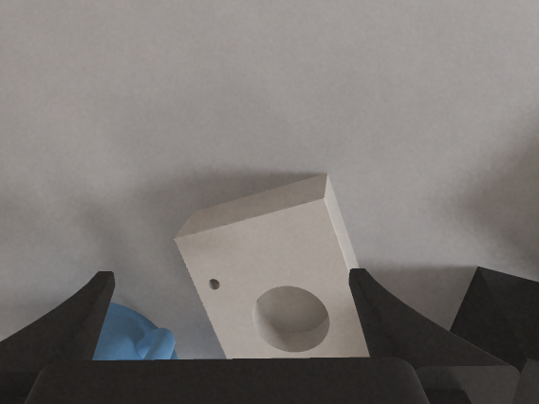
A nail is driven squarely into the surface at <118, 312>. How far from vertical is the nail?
approx. 89°
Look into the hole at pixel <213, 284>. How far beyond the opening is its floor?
approx. 0.5 cm
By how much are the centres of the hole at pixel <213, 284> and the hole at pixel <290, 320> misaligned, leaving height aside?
approx. 3.5 cm
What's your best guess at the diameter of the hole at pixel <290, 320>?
approx. 3.2 cm
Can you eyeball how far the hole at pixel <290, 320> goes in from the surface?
approx. 1.4 cm
